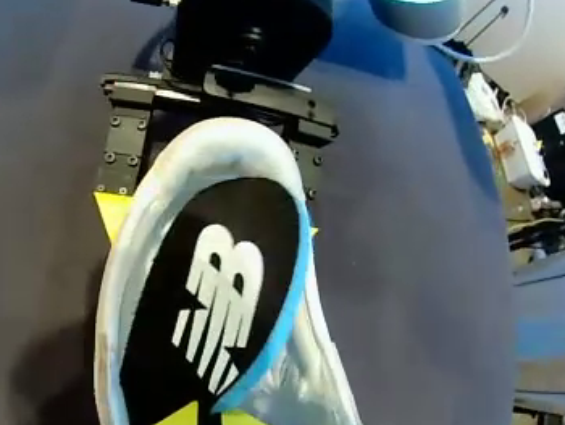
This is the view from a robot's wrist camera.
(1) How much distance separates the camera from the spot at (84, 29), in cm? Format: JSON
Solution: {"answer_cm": 23.9}
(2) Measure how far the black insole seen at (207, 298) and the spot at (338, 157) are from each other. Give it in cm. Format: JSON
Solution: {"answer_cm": 20.3}
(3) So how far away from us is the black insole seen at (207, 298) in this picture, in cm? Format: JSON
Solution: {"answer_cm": 10.6}
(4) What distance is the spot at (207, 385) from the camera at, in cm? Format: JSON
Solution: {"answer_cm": 9.8}
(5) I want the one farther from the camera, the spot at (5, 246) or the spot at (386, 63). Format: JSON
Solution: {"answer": "spot at (386, 63)"}
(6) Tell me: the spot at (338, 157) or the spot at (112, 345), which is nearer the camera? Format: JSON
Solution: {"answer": "spot at (112, 345)"}
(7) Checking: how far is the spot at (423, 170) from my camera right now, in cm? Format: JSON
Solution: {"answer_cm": 32.3}
